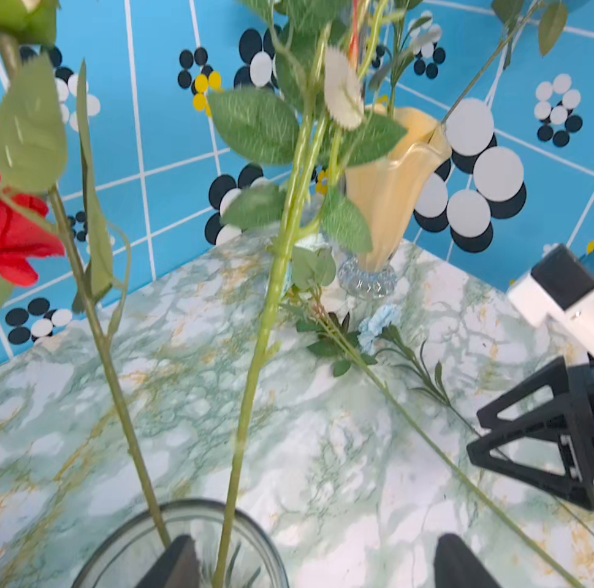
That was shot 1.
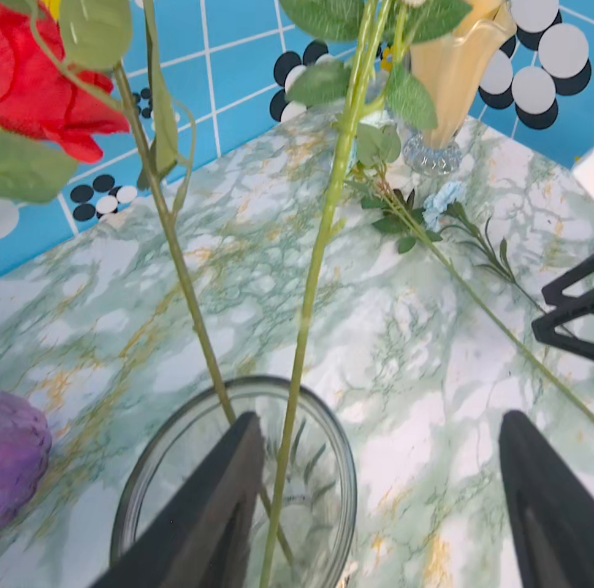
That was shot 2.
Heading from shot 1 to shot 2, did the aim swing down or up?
down
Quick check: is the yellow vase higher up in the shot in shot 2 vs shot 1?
yes
